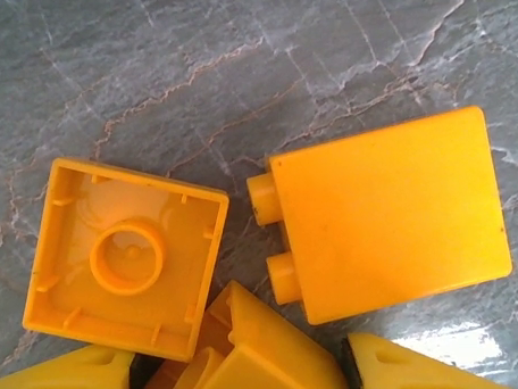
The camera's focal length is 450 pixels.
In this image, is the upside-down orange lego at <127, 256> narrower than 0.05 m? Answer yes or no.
yes
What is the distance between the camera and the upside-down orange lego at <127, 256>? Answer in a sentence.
The distance from the camera to the upside-down orange lego at <127, 256> is 0.081 m.
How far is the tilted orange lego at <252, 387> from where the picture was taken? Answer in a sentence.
The tilted orange lego at <252, 387> is at a depth of 0.064 m.
